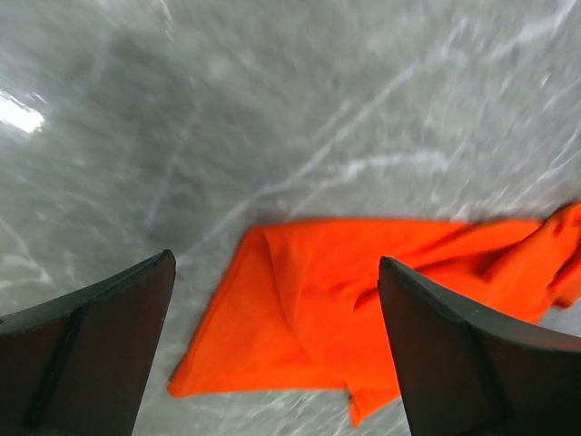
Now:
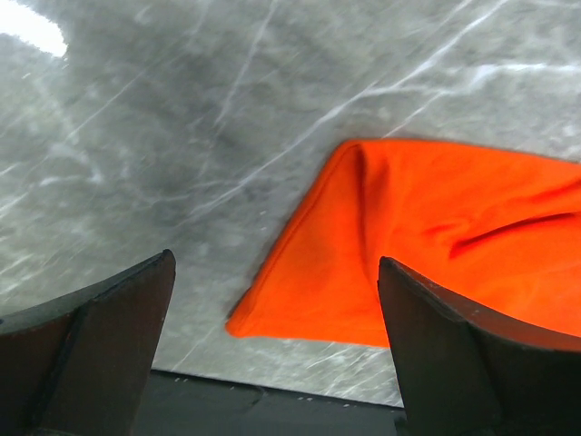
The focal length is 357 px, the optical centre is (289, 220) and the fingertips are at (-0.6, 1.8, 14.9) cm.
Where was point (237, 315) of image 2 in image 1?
[177, 377]
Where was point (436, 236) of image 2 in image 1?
[341, 291]
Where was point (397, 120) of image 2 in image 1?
[292, 207]
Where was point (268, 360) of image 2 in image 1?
[212, 414]
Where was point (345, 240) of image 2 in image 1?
[264, 304]
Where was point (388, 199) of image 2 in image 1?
[293, 269]
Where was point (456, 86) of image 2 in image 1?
[335, 178]
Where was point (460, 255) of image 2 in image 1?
[364, 305]
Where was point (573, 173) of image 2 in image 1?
[444, 230]
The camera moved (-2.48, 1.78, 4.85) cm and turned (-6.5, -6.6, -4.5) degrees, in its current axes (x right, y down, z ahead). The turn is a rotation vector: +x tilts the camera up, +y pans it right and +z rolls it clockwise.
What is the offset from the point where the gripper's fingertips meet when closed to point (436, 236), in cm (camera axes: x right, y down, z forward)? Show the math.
Match in image 1: (341, 291)
Lens distortion: small
With the camera's turn undone = (341, 291) rotated by (6.5, 6.6, 4.5) degrees = (378, 256)
Disparity in x = 378 − 436 = -58 px
Pixels from centre = 378 − 289 = 89 px
Depth = (focal length × move right − pixels from centre × move ahead) / disparity = (357 × (-2.48) − 89 × 4.85) / (-58) = (-885.36 − 431.65) / (-58) = -1317.01 / (-58) = 22.7 cm
Right of the camera = (x − centre x) × depth / focal length = (436 − 289) × 22.7 / 357 = 9.3 cm
Down from the camera = (y − centre y) × depth / focal length = (236 − 220) × 22.7 / 357 = 1.0 cm
From the fingertips = (right, down, depth) − fingertips = (9.3, 1.0, 22.7) − (-0.6, 1.8, 14.9) = (9.9, -0.8, 7.8) cm
Would the fingertips close on that exact spot? no
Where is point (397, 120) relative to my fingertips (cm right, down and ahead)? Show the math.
Match in image 1: (292, 207)
Lens distortion: small
With the camera's turn undone = (292, 207) rotated by (6.5, 6.6, 4.5) degrees = (336, 168)
Disparity in x = 336 − 397 = -61 px
Pixels from centre = 336 − 289 = 47 px
Depth = (focal length × move right − pixels from centre × move ahead) / disparity = (357 × (-2.48) − 47 × 4.85) / (-61) = (-885.36 − 227.95) / (-61) = -1113.31 / (-61) = 18.3 cm
Right of the camera = (x − centre x) × depth / focal length = (397 − 289) × 18.3 / 357 = 5.5 cm
Down from the camera = (y − centre y) × depth / focal length = (120 − 220) × 18.3 / 357 = -5.1 cm
From the fingertips = (right, down, depth) − fingertips = (5.5, -5.1, 18.3) − (-0.6, 1.8, 14.9) = (6.1, -6.9, 3.4) cm
Would the fingertips close on that exact spot? no
